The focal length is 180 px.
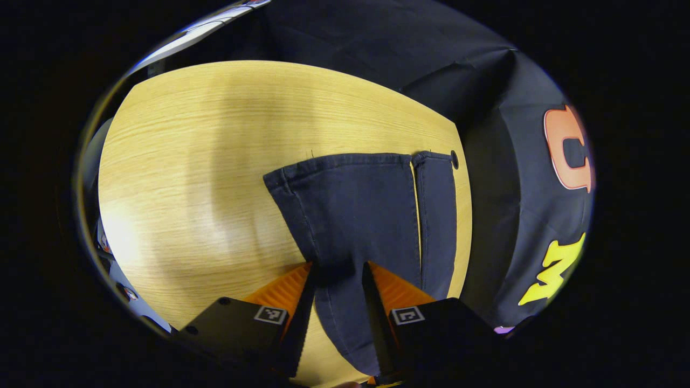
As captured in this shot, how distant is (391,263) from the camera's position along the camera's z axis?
0.674 ft

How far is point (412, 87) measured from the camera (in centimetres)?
50.4

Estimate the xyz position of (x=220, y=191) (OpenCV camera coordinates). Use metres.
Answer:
(-0.092, -0.005, 0.104)

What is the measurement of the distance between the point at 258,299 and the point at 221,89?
18.9 centimetres

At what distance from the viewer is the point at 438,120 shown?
1.138 ft

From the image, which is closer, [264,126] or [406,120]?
[264,126]

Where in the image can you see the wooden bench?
(189, 161)

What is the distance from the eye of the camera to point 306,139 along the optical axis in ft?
0.482

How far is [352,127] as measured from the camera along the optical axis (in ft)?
0.588

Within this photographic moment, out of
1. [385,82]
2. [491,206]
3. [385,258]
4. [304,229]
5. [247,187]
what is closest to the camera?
[247,187]

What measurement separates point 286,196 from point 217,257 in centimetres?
8.2

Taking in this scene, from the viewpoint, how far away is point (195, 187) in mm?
92

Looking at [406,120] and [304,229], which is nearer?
[304,229]

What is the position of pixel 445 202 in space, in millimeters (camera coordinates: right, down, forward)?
(200, 11, 302)

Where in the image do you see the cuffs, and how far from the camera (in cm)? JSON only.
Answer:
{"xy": [366, 161], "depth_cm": 18.5}

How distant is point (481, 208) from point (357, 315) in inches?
21.34

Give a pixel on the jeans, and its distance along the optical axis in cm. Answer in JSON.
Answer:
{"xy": [355, 216], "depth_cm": 17.2}

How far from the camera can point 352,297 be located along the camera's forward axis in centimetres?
16.3

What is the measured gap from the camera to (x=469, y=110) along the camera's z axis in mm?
403

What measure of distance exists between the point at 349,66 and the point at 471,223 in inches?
30.41
